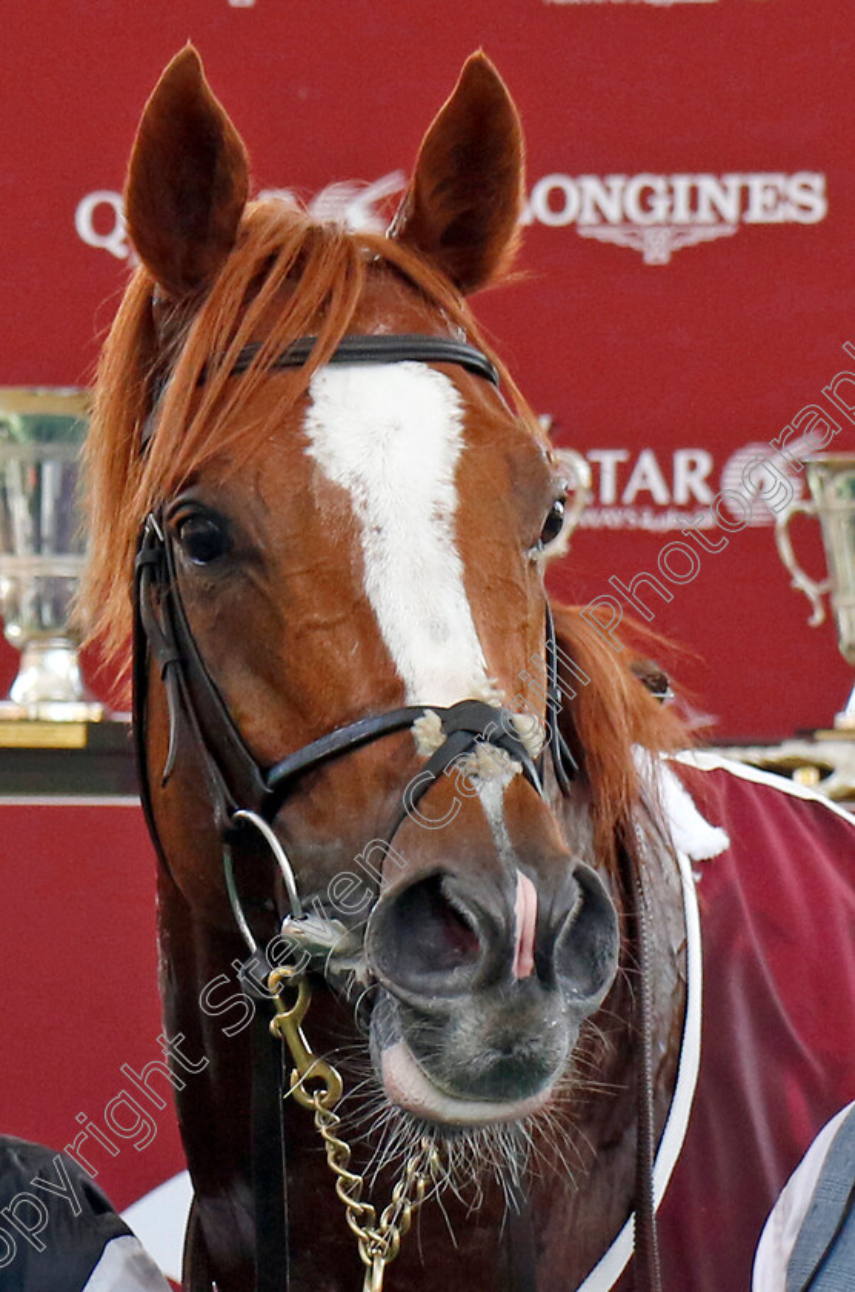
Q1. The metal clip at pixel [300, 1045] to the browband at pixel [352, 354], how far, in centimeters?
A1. Roughly 41.8 cm.

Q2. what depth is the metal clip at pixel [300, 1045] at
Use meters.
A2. About 1.236 m from the camera.

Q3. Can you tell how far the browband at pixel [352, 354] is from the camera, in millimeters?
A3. Roughly 1259 mm from the viewpoint.

